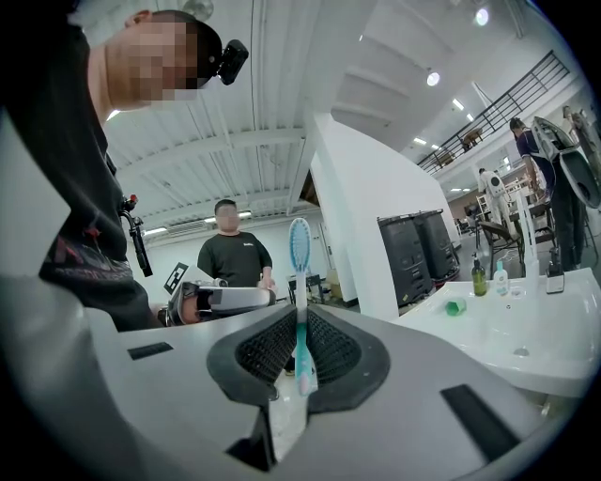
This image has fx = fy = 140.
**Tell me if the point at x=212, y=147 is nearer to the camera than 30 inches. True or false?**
false

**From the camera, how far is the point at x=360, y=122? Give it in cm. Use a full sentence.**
The point at x=360, y=122 has a depth from the camera of 493 centimetres.

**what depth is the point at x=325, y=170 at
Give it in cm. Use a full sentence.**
The point at x=325, y=170 has a depth from the camera of 133 centimetres.

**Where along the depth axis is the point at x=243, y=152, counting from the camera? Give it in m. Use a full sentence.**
From the lens, the point at x=243, y=152 is about 2.01 metres away.

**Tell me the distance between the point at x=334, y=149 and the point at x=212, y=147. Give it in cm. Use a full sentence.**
The segment joining the point at x=334, y=149 and the point at x=212, y=147 has a length of 153 centimetres.

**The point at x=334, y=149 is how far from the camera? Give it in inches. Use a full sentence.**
Looking through the camera, the point at x=334, y=149 is about 47 inches away.

